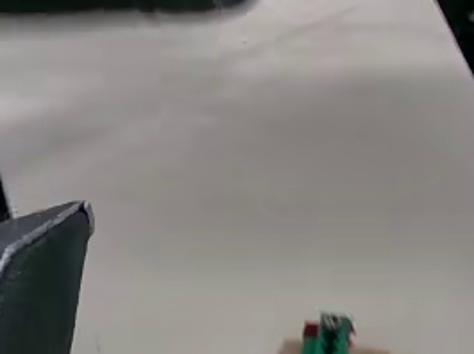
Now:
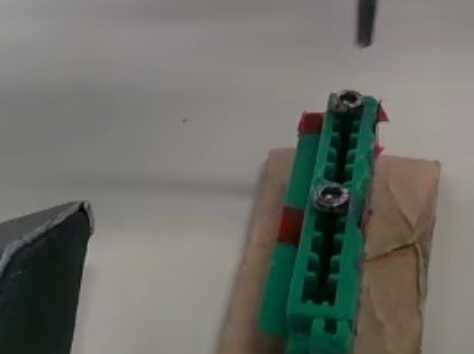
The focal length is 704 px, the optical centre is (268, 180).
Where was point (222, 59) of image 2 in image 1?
[250, 273]
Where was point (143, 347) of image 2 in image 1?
out of view
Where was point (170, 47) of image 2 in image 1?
[215, 262]
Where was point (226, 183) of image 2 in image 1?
out of view
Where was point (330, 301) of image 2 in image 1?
out of view
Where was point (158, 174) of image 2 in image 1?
out of view
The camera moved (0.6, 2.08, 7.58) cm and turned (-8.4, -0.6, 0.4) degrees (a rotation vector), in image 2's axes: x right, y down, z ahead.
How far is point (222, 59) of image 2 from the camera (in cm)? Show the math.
Match in image 1: (250, 273)
Lens distortion: small
Without the rotation = (250, 273) rotated by (8.4, 0.6, -0.4) degrees = (258, 169)
Parallax in y = 169 - 59 = 110 px
Pixels from centre = 169 - 180 = -11 px
Depth = (focal length * move down - pixels from centre * move ahead) / parallax = (704 * 2.08 - (-11) * 7.58) / 110 = (1464.32 - (-83.38)) / 110 = 1547.7 / 110 = 14.1 cm
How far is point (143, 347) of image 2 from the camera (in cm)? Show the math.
Match in image 1: out of view, so can't triangulate
Estimated depth: about 9.5 cm
